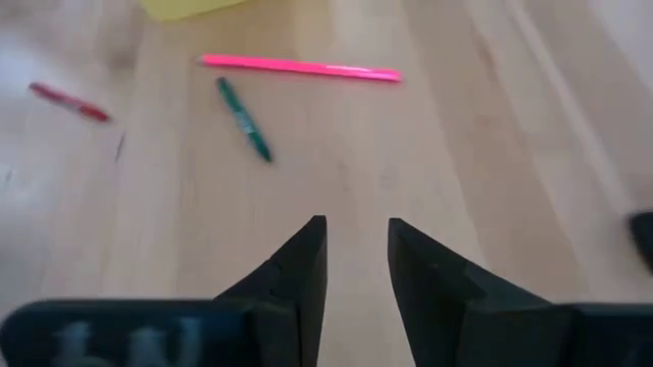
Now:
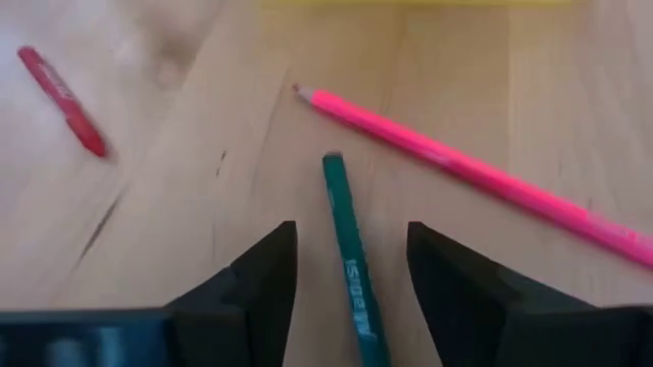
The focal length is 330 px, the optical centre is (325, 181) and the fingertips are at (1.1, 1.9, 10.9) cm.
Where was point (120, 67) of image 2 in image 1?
[96, 74]
